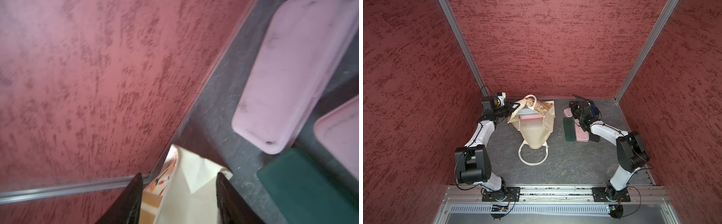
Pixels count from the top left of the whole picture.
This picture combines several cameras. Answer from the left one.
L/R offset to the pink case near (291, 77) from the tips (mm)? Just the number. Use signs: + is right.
160
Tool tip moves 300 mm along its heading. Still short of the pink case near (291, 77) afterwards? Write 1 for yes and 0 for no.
0
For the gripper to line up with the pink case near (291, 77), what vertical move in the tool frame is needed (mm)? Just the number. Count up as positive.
46
